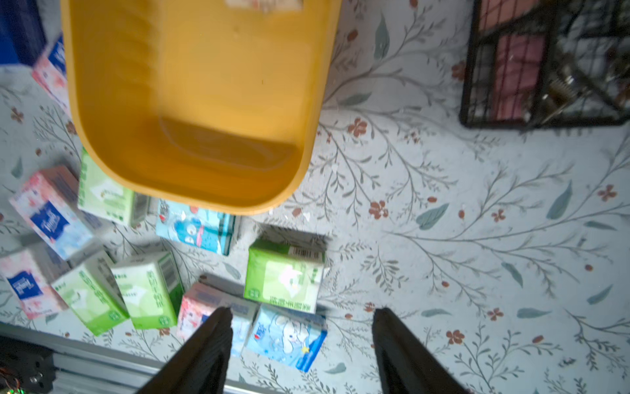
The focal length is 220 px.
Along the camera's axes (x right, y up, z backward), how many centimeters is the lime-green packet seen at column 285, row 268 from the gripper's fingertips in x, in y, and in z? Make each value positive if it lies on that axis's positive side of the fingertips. (-1.9, -1.6, -11.4)
